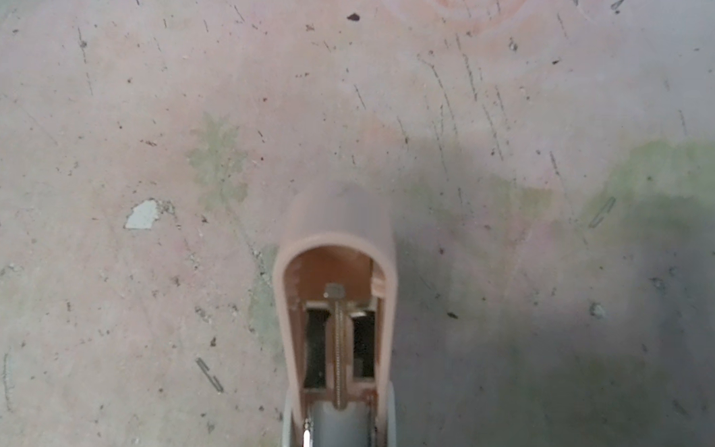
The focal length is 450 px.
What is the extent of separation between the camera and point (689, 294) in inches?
5.52

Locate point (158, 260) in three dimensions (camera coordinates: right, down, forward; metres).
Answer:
(-0.066, 0.012, 0.147)

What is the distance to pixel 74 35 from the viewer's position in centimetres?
17.4

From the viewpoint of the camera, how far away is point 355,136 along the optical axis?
158mm

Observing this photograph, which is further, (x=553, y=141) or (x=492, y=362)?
(x=553, y=141)

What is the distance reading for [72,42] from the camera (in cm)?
17.3

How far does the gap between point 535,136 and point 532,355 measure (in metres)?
0.066

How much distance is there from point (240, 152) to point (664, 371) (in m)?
0.143

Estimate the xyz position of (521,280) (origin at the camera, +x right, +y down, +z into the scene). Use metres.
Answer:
(0.049, 0.017, 0.142)

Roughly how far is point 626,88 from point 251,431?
15.9cm

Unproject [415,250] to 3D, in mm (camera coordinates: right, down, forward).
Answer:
(18, 8, 146)

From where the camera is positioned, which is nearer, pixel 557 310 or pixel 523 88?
pixel 557 310

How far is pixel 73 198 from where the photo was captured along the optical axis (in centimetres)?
15.4

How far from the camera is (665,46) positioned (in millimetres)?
165

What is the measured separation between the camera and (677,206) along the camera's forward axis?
148mm

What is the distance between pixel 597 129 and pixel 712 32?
0.053m

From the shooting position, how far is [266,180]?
0.505ft

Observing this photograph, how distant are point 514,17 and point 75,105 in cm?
16.3

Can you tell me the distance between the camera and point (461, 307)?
140 mm

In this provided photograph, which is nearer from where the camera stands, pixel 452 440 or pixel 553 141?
pixel 452 440

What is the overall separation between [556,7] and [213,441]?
0.178 metres
